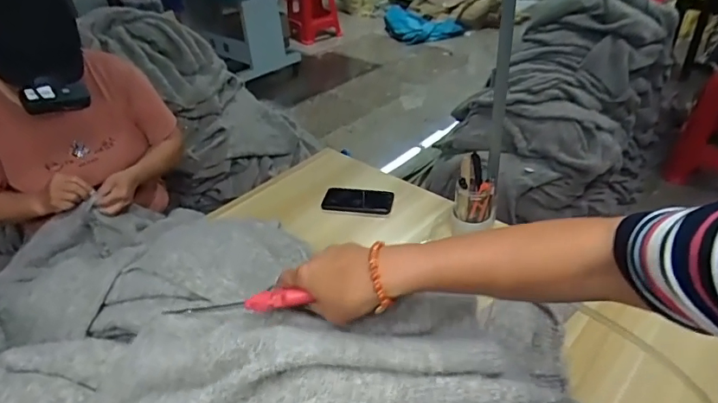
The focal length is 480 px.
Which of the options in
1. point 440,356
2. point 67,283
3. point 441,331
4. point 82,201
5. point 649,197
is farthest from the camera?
point 649,197

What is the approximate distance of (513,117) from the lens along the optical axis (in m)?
1.846

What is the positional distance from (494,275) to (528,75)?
1779 mm

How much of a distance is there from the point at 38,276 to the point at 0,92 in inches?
14.94

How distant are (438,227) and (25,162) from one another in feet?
2.848

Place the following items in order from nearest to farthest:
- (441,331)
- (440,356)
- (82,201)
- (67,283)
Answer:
(440,356)
(441,331)
(67,283)
(82,201)

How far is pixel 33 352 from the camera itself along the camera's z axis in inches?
25.00

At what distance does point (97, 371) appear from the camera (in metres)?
0.630

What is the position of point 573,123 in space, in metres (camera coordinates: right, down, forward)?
(0.831, -0.304, 1.874)

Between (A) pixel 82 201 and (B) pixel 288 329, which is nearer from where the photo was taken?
(B) pixel 288 329

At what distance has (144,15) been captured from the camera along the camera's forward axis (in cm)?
149.6

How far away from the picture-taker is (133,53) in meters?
1.427

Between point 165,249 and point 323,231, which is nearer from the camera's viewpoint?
point 165,249

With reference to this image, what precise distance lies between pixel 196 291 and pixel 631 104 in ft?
6.670

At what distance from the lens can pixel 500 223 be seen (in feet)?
3.279

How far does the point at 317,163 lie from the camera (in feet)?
3.815

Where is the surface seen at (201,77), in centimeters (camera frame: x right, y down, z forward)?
(-49.1, -38.6, 150.1)

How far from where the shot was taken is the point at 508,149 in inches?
72.03

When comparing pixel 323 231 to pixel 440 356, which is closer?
pixel 440 356

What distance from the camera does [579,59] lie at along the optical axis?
2.049 m

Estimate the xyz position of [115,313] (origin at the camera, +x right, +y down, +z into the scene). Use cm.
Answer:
(-37.2, 17.1, 73.9)

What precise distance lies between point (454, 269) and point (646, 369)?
465mm

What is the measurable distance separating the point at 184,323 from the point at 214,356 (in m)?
0.052
